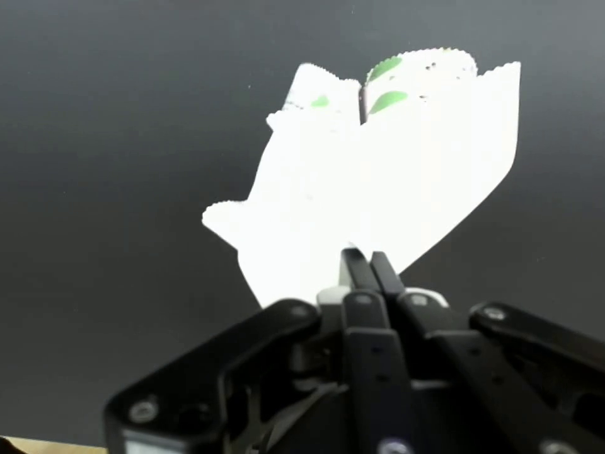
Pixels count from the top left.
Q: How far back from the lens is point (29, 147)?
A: around 496 millimeters
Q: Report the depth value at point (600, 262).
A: around 561 millimeters
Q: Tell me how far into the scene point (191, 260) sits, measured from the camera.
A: around 536 millimeters
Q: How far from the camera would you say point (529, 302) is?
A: around 569 millimeters
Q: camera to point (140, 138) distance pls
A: around 499 millimeters
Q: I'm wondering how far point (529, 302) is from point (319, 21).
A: around 407 millimeters
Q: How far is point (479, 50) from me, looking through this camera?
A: around 495 millimeters
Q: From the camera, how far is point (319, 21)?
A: around 480 millimeters
